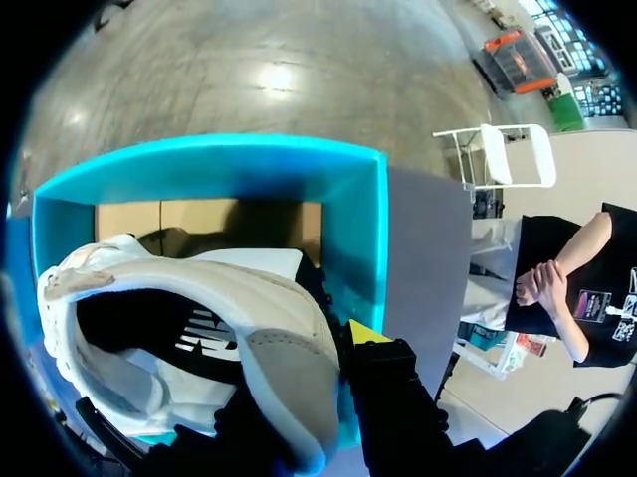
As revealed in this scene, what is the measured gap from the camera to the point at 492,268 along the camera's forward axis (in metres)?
0.54

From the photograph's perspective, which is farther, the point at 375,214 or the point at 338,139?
the point at 338,139

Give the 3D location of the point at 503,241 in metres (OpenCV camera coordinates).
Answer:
(0.521, -0.007, 0.485)

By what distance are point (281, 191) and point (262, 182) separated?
32 millimetres

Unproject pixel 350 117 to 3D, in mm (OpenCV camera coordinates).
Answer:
(107, -749, 1073)

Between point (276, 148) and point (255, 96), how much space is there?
1.16 meters

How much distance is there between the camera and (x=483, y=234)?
571 millimetres

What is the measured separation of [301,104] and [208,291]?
1.22 m

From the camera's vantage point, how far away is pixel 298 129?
989 millimetres

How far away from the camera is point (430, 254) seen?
1.111 ft

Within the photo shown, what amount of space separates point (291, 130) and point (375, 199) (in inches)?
41.32

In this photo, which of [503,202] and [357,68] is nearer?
[357,68]

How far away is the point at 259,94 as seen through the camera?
2.934 feet

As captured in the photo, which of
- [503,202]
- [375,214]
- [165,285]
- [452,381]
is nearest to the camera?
[165,285]

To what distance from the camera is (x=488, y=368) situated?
79.5 cm

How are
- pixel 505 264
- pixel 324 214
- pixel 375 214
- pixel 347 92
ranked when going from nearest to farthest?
pixel 375 214 → pixel 324 214 → pixel 505 264 → pixel 347 92

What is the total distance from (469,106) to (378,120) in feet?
4.29

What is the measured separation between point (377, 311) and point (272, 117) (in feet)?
3.72

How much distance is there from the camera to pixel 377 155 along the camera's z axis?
0.423ft

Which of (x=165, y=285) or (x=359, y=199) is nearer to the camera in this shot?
(x=165, y=285)

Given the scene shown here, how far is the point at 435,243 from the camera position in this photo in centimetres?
34.0

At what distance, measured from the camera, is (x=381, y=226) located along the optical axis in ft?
0.44

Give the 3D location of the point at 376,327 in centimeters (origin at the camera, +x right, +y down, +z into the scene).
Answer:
(3.2, 6.1, 14.3)
